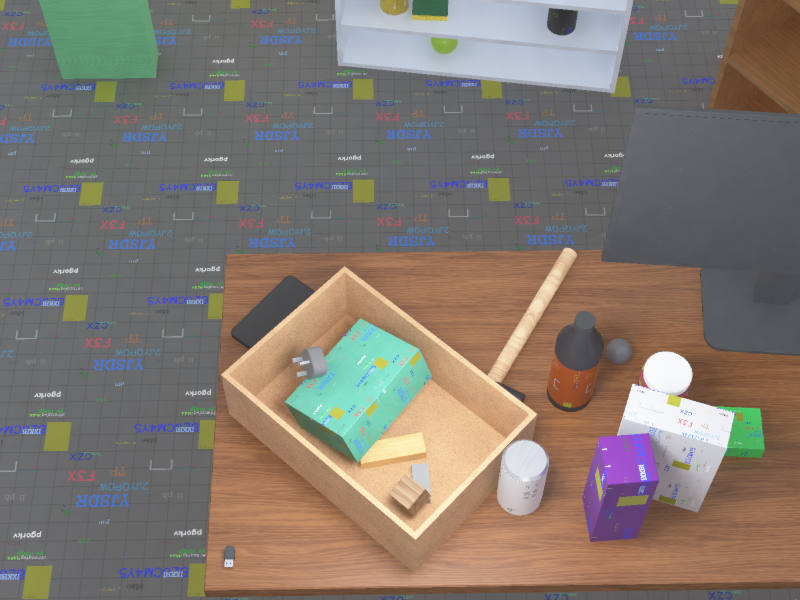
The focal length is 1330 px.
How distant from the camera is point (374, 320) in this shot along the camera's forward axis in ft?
6.804

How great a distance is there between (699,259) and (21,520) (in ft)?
5.183

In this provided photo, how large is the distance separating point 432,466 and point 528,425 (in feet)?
0.568

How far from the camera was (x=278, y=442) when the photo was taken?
76.83 inches

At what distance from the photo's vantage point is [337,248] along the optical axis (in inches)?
126.79

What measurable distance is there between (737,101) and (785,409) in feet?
5.041

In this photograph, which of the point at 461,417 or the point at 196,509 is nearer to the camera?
the point at 461,417

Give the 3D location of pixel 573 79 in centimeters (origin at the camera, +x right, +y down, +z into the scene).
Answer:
(45.7, -58.1, 350.8)

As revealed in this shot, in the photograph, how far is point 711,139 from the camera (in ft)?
5.924

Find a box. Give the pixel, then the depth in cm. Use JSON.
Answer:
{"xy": [619, 487], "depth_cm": 177.4}

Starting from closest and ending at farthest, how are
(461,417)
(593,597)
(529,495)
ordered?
1. (529,495)
2. (461,417)
3. (593,597)

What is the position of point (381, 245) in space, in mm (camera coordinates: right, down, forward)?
(-45, -132, 3226)

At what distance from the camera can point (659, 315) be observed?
2.138 meters

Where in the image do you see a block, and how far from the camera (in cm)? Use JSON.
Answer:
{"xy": [395, 451], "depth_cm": 197.5}

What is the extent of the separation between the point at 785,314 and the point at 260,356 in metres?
0.838

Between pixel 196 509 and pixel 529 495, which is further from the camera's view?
pixel 196 509

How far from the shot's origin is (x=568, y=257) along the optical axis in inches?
85.40

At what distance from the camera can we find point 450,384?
202.8 centimetres

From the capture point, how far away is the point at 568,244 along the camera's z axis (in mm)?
3230
